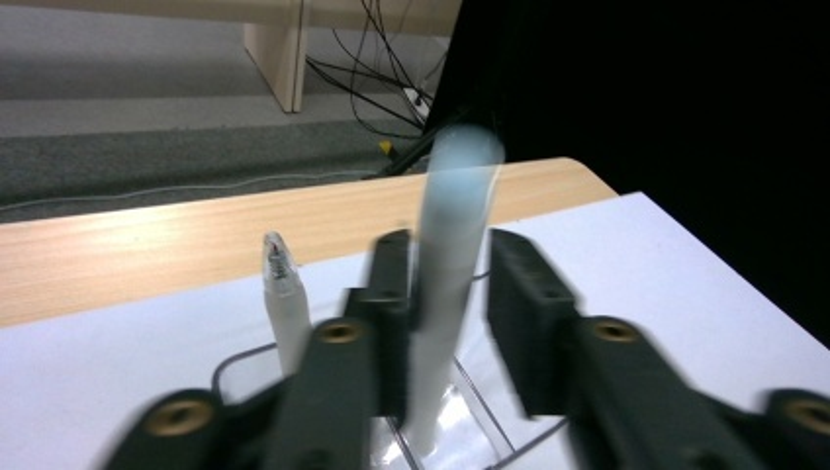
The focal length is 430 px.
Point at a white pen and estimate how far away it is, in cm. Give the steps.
Pixel: (286, 300)
Opposite edges: (267, 306), (305, 296)
Apparent span = √((305 - 267)² + (306 - 296)²) = 39 px
Actual span ≈ 1.0 cm
Depth = focal length × actual span / apparent span = 430 × 1.0 / 39 = 11.0 cm
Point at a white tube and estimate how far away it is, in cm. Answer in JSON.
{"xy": [459, 224], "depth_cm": 8.3}
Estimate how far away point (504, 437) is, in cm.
23.6
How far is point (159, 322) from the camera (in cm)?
23.0
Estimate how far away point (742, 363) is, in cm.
32.7
